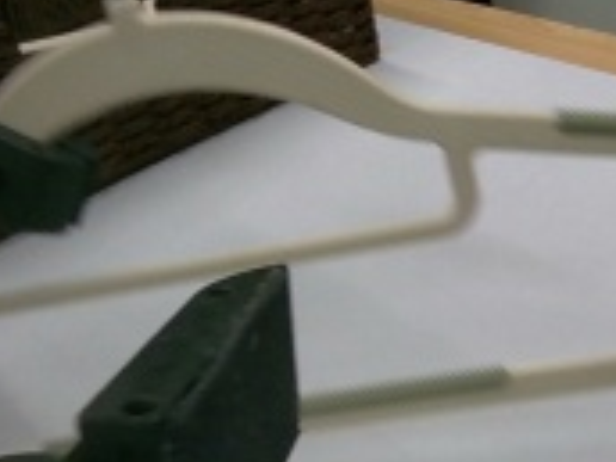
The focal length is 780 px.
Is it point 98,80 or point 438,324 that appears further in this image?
point 438,324

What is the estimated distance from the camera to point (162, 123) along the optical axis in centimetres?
49.2

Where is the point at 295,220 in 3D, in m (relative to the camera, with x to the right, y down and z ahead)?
(-0.005, -0.005, 0.419)

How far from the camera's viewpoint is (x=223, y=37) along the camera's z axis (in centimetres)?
22.3

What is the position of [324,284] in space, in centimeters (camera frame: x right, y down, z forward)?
(0.9, 2.5, 36.7)

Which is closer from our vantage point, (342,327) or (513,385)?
(513,385)

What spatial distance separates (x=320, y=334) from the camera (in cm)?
33.9

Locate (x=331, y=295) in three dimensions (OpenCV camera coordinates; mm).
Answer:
(12, 29, 359)

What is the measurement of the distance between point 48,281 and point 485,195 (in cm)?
22.1

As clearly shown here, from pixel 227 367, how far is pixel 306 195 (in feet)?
1.17

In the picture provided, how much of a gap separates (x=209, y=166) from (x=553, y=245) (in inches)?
8.72

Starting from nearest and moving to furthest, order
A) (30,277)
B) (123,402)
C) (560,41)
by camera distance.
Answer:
(123,402), (30,277), (560,41)

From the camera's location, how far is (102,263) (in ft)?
1.39

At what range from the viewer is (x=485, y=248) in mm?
360

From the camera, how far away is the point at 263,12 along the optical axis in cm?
50.2

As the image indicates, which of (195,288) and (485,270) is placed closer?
(485,270)

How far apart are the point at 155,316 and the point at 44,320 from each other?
0.181 ft

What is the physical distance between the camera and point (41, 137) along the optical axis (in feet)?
0.79

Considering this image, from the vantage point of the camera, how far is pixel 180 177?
0.48 metres

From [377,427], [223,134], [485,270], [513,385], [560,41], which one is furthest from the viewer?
[560,41]

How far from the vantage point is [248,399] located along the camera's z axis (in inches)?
3.39

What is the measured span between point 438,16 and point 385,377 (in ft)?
1.42

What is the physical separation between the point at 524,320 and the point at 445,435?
6.6 centimetres
